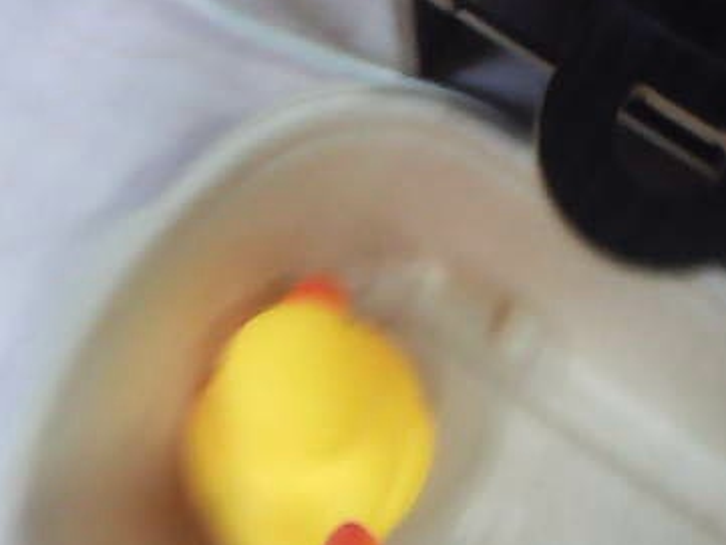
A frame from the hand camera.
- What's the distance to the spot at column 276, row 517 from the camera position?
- approximately 162 millimeters
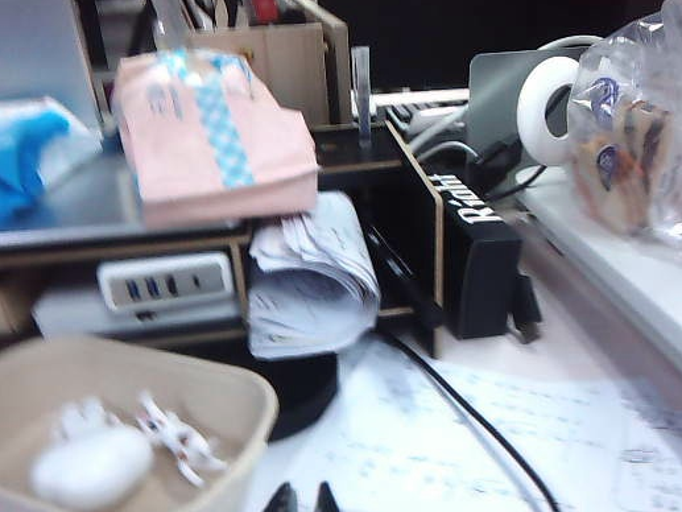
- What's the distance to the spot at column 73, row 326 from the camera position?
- approximately 397 millimeters
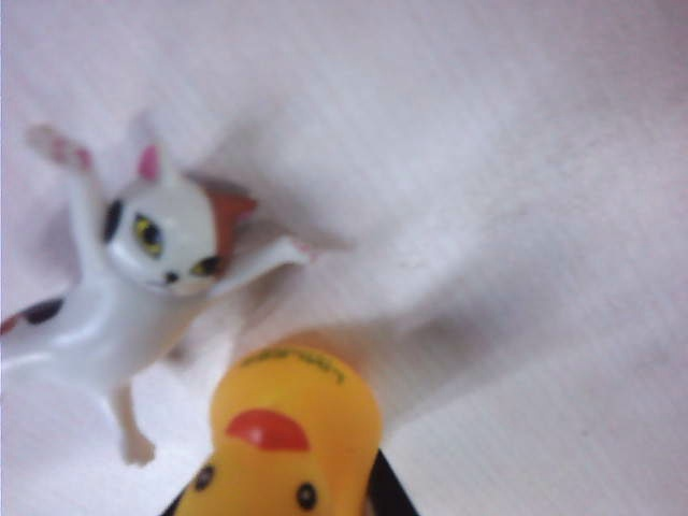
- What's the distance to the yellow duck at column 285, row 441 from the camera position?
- approximately 71 millimeters
